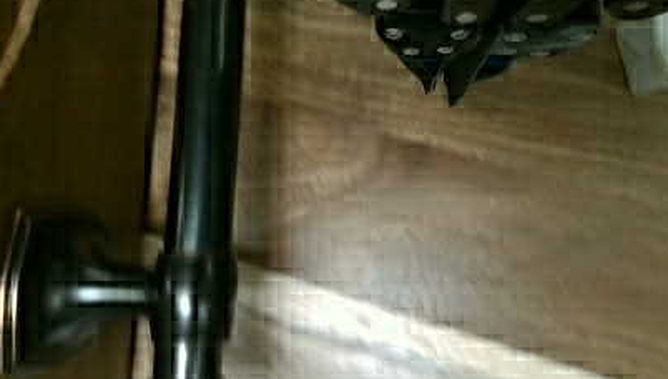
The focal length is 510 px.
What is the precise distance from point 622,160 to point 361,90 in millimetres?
116

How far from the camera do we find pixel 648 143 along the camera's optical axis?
0.701 ft

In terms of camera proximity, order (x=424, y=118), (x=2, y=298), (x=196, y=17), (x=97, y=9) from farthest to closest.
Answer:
1. (x=424, y=118)
2. (x=97, y=9)
3. (x=196, y=17)
4. (x=2, y=298)

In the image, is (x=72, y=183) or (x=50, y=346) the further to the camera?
(x=72, y=183)

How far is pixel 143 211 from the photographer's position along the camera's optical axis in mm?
239

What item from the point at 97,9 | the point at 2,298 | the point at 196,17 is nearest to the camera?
the point at 2,298

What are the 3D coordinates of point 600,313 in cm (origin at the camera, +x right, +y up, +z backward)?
(11.0, -5.1, -21.0)

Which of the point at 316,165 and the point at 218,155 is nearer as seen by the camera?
the point at 218,155

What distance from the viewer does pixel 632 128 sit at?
0.706 ft

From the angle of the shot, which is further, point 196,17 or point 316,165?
point 316,165

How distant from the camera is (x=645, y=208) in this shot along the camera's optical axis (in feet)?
0.69

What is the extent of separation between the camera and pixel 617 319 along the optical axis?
0.21 meters

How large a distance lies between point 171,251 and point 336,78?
11.3cm

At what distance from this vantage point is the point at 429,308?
220mm

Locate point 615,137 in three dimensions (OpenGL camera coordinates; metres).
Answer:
(0.120, 0.022, -0.216)

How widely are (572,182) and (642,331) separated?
0.07m

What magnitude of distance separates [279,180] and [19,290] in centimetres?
11.1

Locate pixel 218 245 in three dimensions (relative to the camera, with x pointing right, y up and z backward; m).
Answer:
(-0.038, -0.018, -0.168)

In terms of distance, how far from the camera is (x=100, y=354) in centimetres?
21.0

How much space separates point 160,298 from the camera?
0.541ft

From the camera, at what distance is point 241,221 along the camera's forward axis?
0.772 ft

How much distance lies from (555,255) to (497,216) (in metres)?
0.03

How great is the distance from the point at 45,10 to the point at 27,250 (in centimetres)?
7.9
